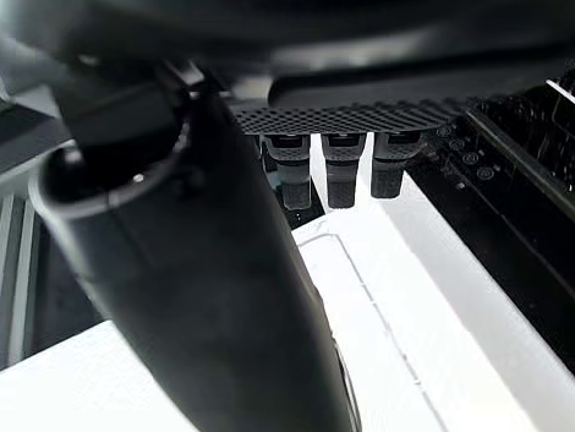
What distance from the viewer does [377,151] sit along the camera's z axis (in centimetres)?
14.3

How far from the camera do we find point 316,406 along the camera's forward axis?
74 mm

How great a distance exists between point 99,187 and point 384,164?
117 mm

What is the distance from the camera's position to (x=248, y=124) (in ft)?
0.281

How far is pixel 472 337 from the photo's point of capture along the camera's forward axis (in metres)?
0.242

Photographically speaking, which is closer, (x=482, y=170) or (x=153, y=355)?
(x=153, y=355)

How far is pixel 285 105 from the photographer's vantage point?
0.064 meters

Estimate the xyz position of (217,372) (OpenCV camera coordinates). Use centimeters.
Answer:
(-1.2, 2.8, 6.5)

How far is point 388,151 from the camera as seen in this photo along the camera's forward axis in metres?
0.139

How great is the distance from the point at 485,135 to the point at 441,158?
0.182 feet

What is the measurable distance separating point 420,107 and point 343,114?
0.054 feet

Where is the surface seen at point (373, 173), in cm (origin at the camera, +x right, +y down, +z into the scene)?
(3.7, -1.8, 16.0)

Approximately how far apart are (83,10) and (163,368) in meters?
0.054

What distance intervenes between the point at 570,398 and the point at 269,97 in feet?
0.842

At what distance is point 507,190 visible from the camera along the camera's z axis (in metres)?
0.337

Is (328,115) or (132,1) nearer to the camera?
(132,1)

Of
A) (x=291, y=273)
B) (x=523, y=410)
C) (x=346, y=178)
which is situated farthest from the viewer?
(x=523, y=410)

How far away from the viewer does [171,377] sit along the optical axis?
0.066m

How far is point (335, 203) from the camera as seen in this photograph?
0.176m

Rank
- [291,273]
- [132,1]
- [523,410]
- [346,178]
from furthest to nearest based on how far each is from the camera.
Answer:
[523,410]
[346,178]
[291,273]
[132,1]

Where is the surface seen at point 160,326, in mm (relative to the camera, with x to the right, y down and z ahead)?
(-20, 18, 60)

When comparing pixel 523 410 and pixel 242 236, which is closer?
pixel 242 236

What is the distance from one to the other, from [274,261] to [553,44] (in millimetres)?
51
